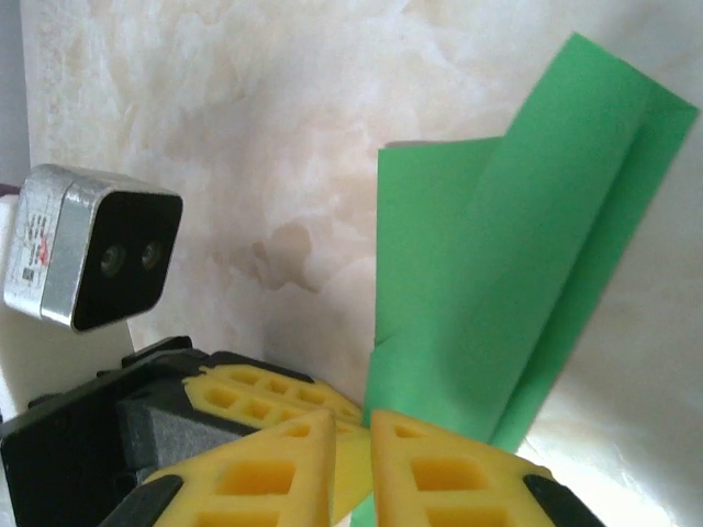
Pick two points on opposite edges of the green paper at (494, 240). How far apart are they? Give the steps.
Physical size ≈ 7.0 cm
Opposite edges: (379, 180), (599, 296)
Size in pixels = sqrt((599 - 379)^2 + (296 - 180)^2) = 249 px
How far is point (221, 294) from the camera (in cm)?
21.2
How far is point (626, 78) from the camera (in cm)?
8.7
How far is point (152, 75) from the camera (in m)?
0.255
